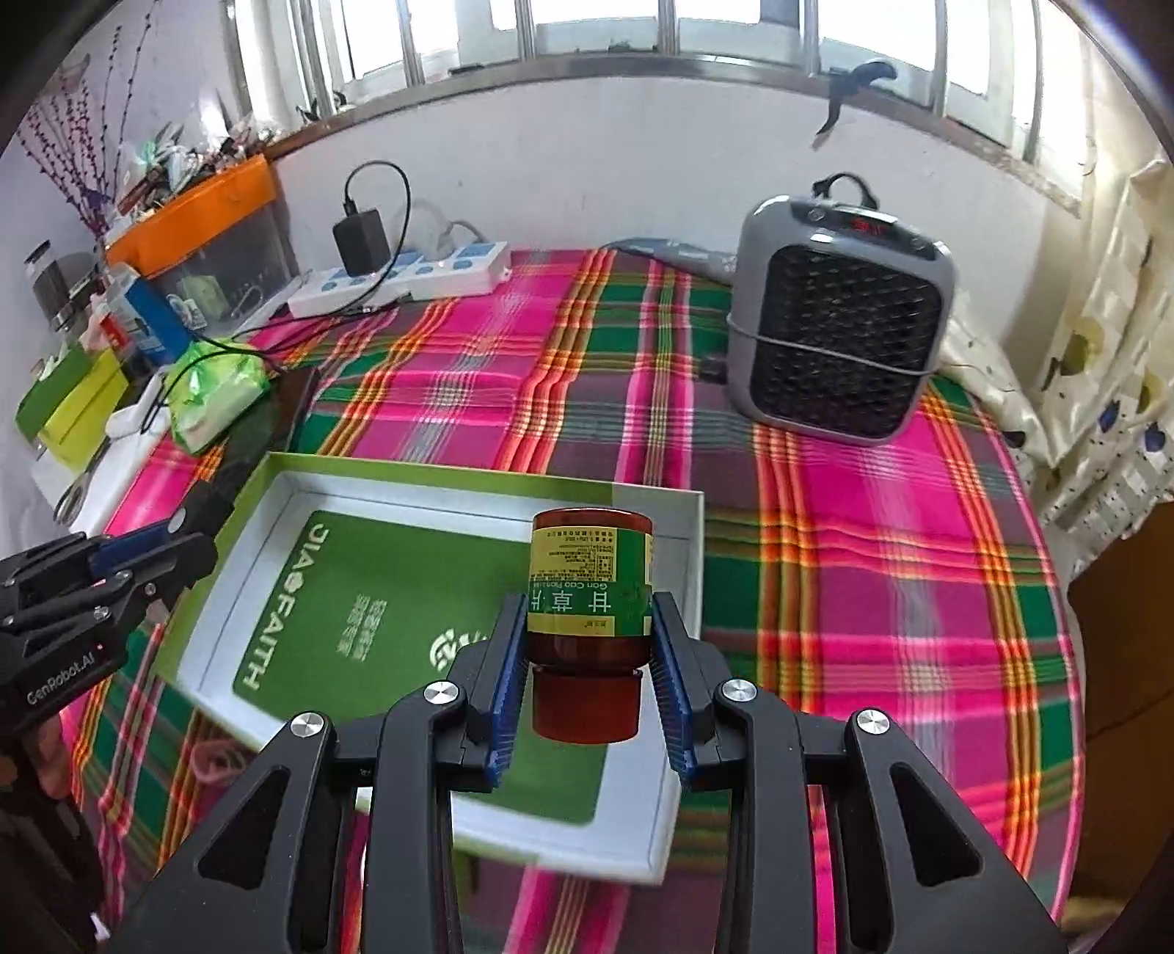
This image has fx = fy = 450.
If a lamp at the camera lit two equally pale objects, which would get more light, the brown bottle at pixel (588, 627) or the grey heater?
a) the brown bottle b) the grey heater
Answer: a
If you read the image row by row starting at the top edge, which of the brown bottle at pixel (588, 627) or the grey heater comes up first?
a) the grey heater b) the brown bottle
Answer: a
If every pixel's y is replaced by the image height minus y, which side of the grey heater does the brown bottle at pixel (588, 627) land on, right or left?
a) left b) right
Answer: a
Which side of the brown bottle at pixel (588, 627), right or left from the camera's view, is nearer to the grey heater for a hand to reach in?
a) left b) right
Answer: b
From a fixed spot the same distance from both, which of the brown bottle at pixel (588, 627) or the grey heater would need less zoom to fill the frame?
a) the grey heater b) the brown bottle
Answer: a
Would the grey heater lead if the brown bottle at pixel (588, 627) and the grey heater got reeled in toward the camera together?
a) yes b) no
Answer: b
